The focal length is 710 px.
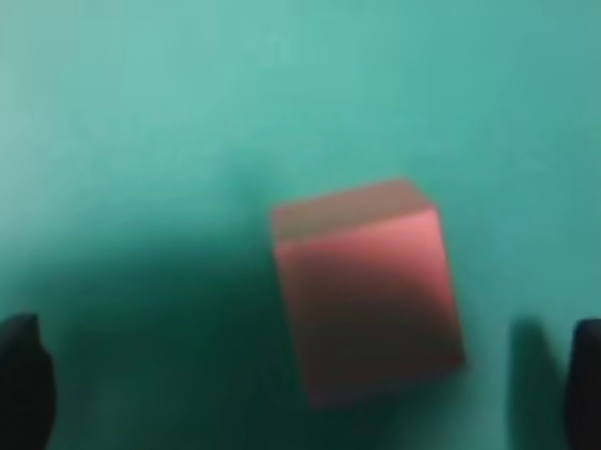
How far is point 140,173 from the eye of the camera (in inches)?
5.77

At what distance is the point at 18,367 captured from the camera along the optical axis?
0.11 m

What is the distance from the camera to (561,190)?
15.2 cm

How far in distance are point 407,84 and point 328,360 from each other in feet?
0.19

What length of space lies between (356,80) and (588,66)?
0.05m

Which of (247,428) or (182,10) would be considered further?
(247,428)

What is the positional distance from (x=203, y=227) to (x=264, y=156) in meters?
0.02

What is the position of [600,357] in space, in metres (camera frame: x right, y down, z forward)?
(0.044, 0.019, 0.108)

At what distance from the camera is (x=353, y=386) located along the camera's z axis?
13.2cm

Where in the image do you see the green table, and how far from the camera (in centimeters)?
(137, 22), 13.9 centimeters

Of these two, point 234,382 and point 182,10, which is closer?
point 182,10

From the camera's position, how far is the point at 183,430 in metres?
0.16

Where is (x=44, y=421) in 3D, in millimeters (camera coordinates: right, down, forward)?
(-41, 32, 121)

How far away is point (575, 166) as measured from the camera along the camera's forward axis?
0.15 m

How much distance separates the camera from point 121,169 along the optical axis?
146 mm

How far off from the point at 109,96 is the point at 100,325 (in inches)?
1.91

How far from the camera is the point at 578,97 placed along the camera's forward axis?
14.7 centimetres
